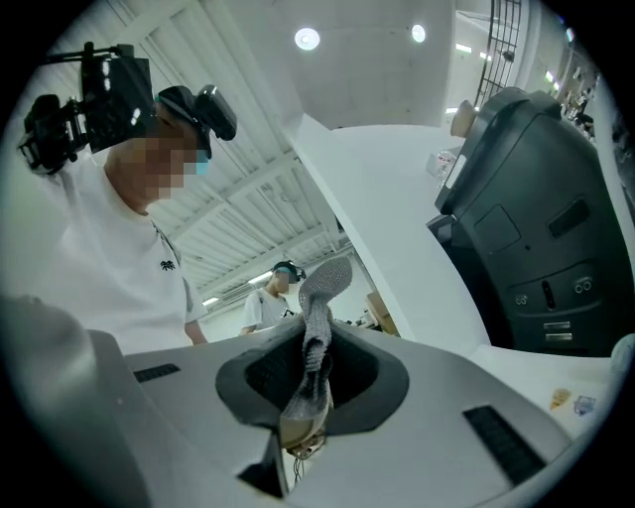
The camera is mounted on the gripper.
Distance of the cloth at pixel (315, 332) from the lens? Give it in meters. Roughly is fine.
Roughly 0.09 m.

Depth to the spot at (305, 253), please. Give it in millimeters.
Roughly 3563 mm.

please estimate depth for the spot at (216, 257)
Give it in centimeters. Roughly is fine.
Estimated at 267 cm.

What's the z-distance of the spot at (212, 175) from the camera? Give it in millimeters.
1424 mm, roughly.

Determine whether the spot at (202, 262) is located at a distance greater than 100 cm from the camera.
Yes

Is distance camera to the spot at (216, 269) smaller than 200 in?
Yes

